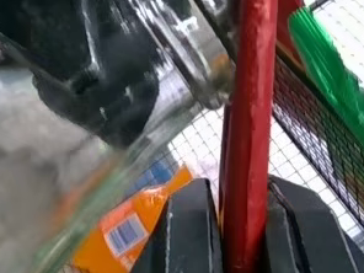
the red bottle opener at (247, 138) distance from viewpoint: 7 cm
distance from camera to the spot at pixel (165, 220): 8 cm
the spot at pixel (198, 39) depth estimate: 9 cm
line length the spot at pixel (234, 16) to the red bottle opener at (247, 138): 3 cm
